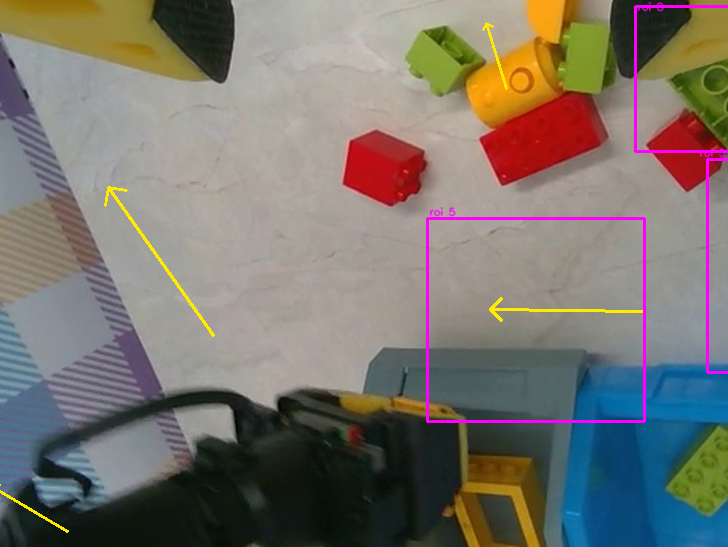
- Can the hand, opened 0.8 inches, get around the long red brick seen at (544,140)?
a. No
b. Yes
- a. No
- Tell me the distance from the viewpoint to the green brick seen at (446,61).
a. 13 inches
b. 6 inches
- a. 13 inches
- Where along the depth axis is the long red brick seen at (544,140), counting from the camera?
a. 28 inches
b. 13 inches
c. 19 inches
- b. 13 inches
